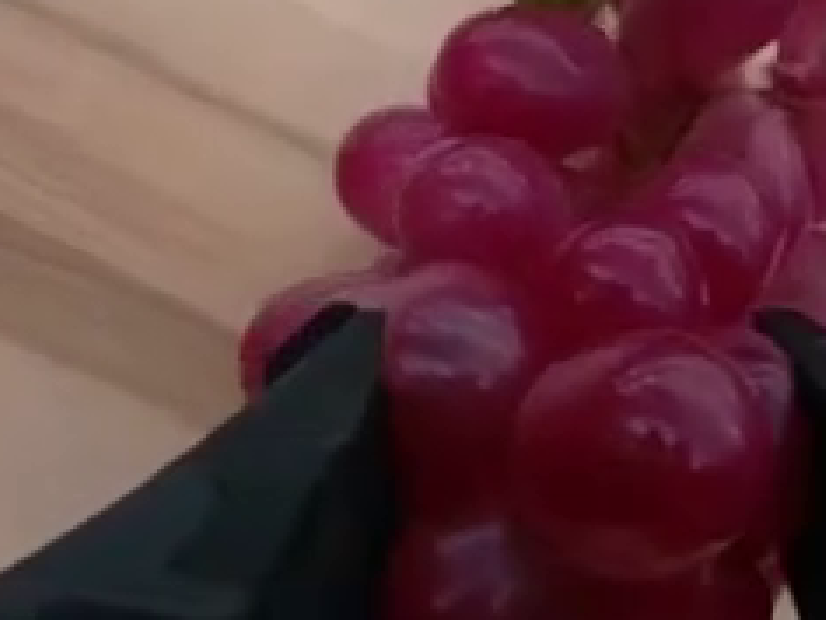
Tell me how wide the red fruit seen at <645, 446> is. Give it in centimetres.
That'd be about 2.0 cm.
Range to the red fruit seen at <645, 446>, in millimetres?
It's 83 mm away.
